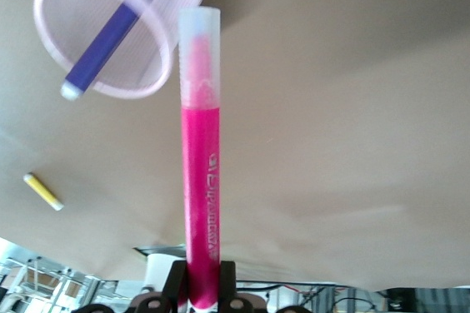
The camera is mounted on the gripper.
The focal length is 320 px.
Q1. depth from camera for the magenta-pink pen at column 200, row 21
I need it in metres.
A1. approx. 0.113 metres

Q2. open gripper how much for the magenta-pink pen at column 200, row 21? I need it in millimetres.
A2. approx. 14 millimetres

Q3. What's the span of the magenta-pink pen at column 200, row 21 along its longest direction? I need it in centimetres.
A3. approx. 12.7 centimetres

